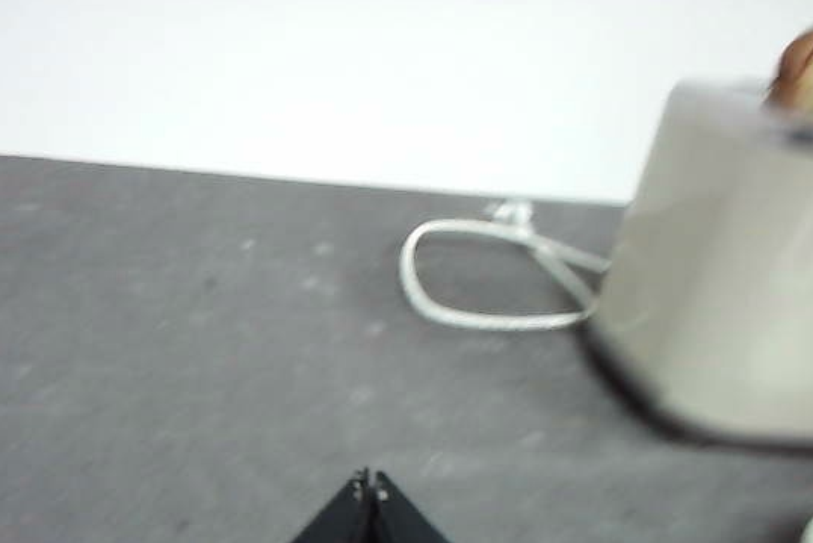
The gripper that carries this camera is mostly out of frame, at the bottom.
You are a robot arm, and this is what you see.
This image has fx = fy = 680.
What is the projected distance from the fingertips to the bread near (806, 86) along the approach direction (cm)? About 31.6 cm
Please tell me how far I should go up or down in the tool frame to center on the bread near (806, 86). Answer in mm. 78 mm up
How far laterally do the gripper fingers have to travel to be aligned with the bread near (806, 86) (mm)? 248 mm right
